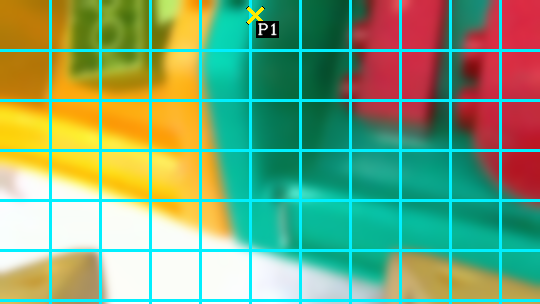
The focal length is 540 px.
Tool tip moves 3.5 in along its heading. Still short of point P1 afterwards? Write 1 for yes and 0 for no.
0
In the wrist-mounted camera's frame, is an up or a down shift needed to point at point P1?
up
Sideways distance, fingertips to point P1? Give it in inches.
right: 0.1
